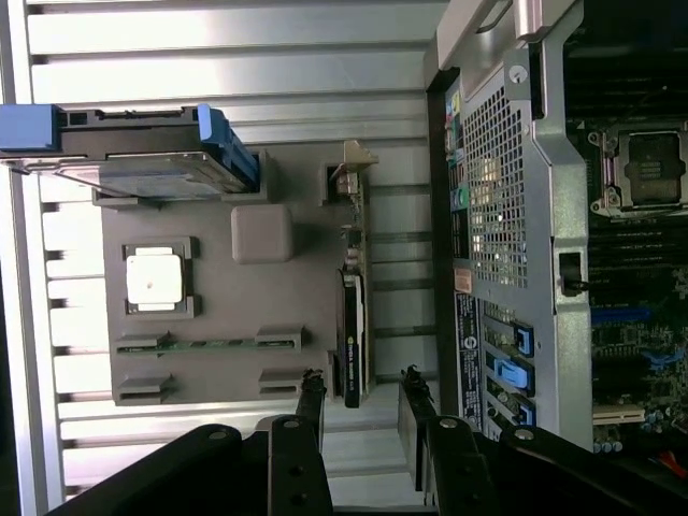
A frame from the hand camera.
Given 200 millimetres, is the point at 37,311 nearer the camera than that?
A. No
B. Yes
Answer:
A
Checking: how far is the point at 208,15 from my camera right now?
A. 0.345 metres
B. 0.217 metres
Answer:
A
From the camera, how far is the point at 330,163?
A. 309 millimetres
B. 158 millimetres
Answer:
A
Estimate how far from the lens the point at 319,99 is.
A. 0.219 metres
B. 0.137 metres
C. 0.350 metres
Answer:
C
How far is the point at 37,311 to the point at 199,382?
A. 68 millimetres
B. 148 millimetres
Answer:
B
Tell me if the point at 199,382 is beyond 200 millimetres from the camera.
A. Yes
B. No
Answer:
A
